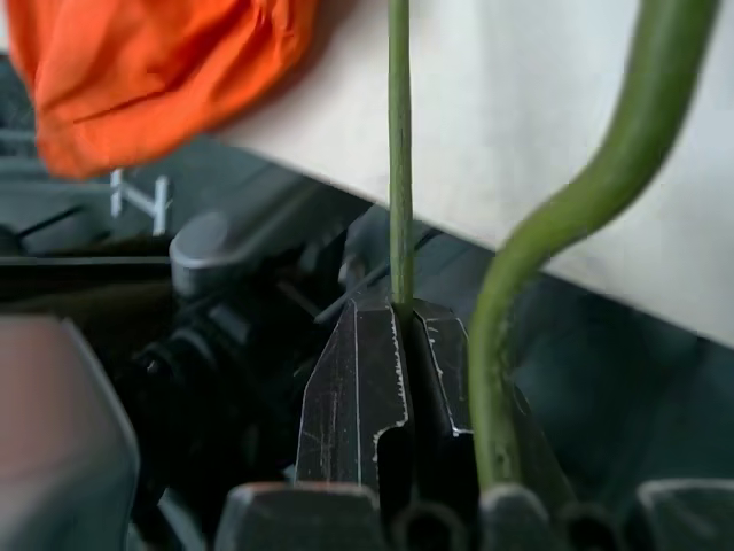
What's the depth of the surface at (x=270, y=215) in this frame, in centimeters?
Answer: 41.1
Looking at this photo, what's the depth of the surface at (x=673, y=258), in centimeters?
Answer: 10.0
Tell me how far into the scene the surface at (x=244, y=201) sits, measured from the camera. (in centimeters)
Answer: 42.0
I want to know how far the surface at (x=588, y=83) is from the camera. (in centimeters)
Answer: 10.4
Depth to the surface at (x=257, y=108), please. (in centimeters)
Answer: 18.4
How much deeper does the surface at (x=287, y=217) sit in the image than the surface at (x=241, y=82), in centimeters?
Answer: 26.1
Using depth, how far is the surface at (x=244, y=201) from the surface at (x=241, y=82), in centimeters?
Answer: 27.1
